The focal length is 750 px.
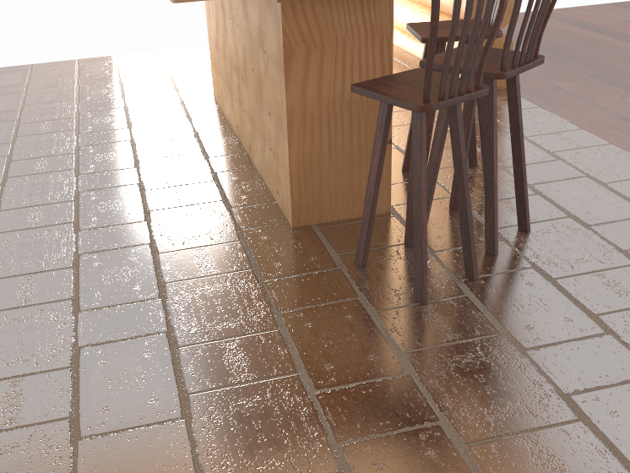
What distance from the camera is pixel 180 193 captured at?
14.0ft

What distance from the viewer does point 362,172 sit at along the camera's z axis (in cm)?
381

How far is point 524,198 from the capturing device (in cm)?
363

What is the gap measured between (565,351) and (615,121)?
2793 millimetres

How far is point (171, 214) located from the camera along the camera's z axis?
403 cm

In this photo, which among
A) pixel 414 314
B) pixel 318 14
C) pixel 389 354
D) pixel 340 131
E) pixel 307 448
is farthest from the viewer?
pixel 340 131

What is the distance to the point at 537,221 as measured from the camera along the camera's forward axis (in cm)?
381

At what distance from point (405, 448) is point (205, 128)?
3.40m

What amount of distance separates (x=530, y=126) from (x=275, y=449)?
11.2 feet

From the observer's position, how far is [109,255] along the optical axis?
11.9 feet

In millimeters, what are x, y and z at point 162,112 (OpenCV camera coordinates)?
(-1167, -947, 5671)

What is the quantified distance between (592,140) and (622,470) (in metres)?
2.94

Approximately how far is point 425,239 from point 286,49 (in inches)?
43.4

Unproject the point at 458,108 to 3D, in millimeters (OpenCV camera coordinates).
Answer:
(570, -511, 3011)

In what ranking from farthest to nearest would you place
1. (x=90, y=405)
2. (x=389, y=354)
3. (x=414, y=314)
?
(x=414, y=314), (x=389, y=354), (x=90, y=405)

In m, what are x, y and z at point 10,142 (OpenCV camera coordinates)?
(-2.15, -0.66, 5.19)

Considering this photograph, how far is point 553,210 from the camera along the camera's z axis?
392 centimetres

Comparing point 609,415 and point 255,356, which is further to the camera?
point 255,356

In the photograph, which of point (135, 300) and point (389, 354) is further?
point (135, 300)

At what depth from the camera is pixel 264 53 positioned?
383 centimetres

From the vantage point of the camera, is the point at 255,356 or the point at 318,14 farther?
the point at 318,14

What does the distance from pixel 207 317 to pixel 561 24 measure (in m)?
6.18

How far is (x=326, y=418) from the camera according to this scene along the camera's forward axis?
99.9 inches
